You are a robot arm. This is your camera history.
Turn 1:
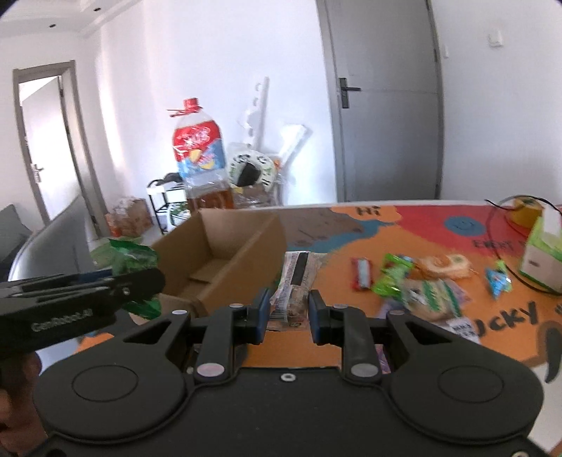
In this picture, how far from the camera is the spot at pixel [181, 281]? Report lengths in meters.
0.39
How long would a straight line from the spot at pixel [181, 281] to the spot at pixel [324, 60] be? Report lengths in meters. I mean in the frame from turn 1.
1.82
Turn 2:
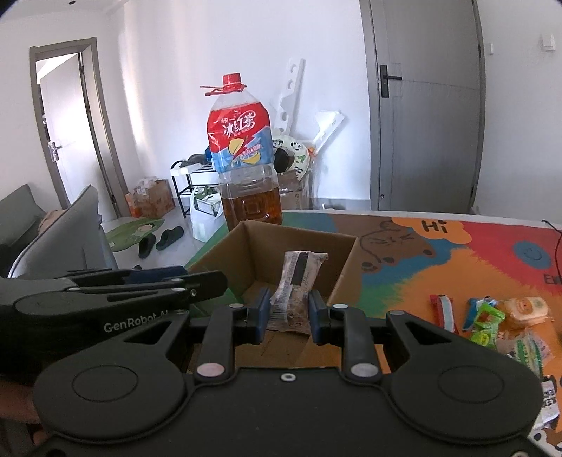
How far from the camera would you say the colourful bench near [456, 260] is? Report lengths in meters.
0.37
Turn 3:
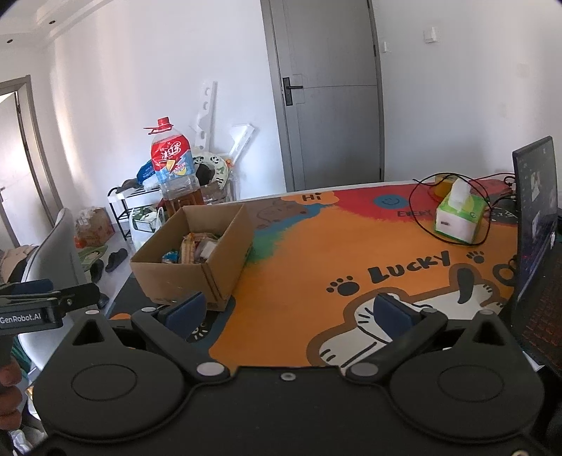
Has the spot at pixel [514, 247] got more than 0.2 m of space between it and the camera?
yes
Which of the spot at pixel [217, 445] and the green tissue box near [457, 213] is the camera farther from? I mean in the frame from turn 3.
green tissue box near [457, 213]
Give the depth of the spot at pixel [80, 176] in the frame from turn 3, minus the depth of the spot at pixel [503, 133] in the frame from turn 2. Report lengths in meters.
0.91
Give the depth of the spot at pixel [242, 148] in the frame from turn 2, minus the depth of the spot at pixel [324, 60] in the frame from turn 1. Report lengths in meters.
-1.17
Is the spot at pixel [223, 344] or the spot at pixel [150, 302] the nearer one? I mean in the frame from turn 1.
spot at pixel [223, 344]
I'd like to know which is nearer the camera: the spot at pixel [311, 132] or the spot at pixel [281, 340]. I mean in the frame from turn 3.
spot at pixel [281, 340]
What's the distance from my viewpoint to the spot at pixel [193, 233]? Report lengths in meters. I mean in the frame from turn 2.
1.94
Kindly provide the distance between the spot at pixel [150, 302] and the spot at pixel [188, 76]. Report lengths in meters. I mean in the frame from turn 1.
2.19
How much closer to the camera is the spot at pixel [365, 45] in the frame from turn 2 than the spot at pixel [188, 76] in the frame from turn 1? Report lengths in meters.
0.38
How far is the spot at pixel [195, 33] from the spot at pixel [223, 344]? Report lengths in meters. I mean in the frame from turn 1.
2.33
